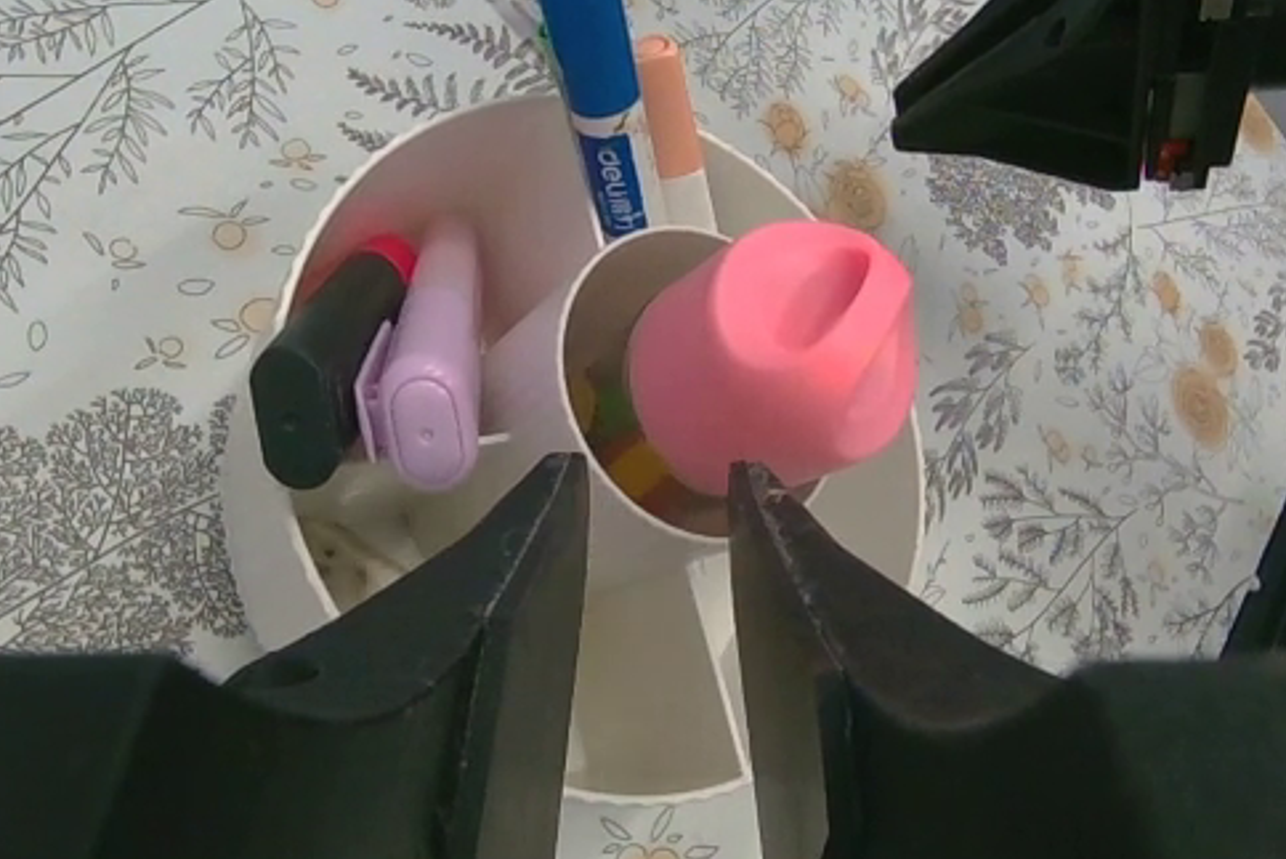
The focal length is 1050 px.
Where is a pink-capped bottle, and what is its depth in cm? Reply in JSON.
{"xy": [771, 357], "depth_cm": 15.7}
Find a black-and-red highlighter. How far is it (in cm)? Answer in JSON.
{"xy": [304, 370], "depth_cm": 15.8}
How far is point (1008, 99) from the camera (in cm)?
31.9
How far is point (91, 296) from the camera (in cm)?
25.7
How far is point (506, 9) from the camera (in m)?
0.35
